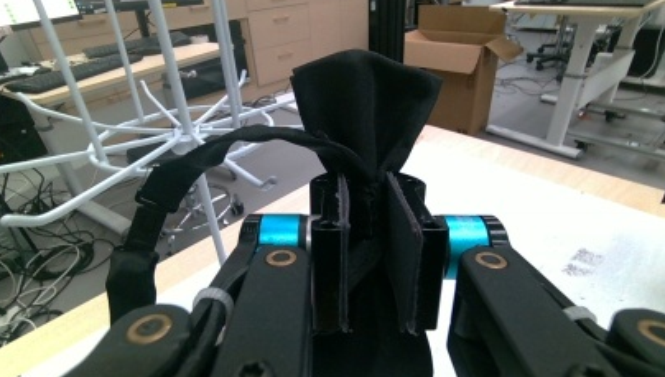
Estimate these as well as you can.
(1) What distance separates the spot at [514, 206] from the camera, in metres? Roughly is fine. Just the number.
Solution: 0.46
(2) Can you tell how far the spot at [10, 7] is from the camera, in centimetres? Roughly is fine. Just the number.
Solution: 119
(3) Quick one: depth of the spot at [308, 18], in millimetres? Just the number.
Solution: 2925
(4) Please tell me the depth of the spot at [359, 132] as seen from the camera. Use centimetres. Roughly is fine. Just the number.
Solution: 9
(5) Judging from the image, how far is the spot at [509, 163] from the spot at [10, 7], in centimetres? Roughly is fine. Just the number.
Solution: 161
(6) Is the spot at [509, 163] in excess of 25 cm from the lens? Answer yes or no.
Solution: yes
